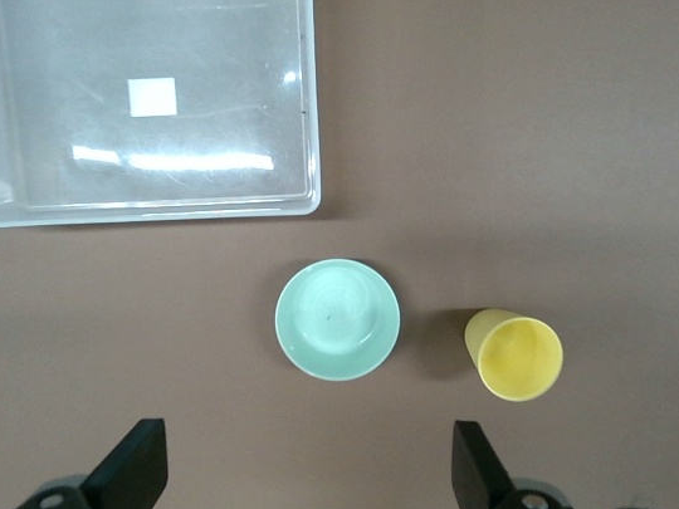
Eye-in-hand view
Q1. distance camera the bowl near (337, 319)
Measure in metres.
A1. Roughly 0.511 metres

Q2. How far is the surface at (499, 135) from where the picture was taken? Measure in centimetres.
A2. Roughly 49.0 centimetres

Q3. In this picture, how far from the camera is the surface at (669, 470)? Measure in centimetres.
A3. Roughly 53.3 centimetres

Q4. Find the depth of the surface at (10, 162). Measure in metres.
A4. Roughly 0.484 metres

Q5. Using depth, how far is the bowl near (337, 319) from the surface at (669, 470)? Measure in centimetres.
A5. Roughly 40.9 centimetres

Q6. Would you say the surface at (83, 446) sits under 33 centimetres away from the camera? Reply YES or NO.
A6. NO

